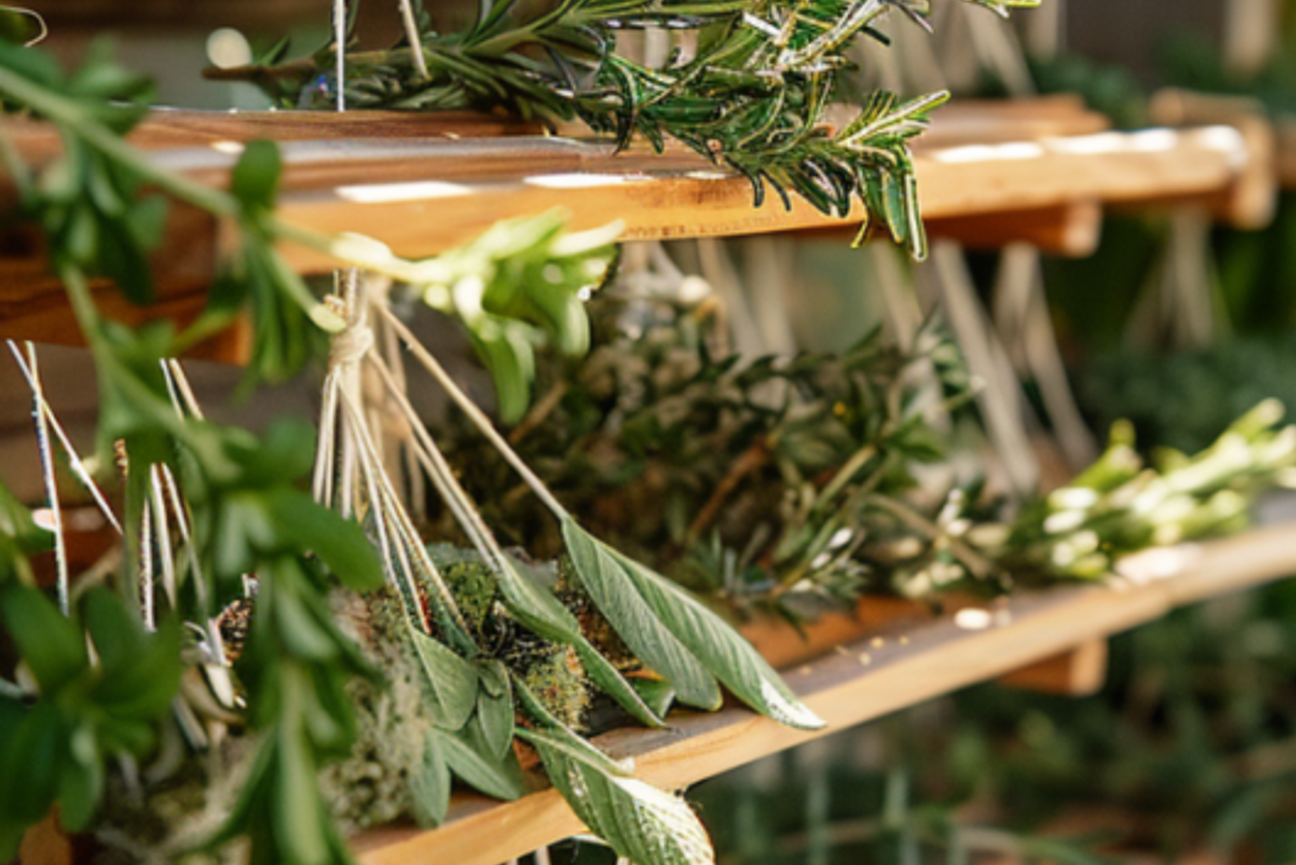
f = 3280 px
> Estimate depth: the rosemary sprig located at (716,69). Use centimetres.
85.7
